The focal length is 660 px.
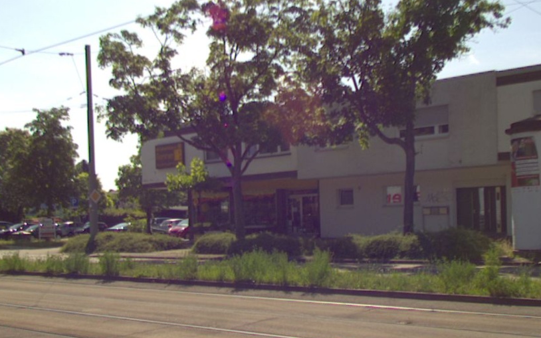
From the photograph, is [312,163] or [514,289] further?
[312,163]

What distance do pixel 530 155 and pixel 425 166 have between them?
9.45 m

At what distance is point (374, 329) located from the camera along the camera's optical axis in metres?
8.50

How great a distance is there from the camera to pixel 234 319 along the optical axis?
32.2ft

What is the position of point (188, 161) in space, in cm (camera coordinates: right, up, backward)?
(-486, 44, -3903)

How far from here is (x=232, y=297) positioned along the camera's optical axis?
12594 mm

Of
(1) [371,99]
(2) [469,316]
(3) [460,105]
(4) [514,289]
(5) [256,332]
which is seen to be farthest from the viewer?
(3) [460,105]

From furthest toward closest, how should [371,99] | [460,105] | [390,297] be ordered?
[460,105]
[371,99]
[390,297]

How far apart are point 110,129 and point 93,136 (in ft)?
25.6

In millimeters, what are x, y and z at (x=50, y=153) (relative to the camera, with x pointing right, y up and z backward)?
(-15801, 1072, -46812)

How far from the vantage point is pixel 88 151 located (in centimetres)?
3409

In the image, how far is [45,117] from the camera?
48456mm

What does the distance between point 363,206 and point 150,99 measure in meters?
13.1

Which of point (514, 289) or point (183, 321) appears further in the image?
point (514, 289)

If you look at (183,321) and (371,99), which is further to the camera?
(371,99)

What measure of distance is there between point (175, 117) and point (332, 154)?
8778mm

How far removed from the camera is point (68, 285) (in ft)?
52.9

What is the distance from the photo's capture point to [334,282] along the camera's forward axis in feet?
41.8

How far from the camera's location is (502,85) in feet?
92.4

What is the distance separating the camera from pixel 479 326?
8765mm

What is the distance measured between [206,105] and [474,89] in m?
11.6

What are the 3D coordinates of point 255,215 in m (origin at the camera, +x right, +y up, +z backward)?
(-1.06, -3.09, -45.37)

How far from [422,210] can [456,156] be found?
3.83m
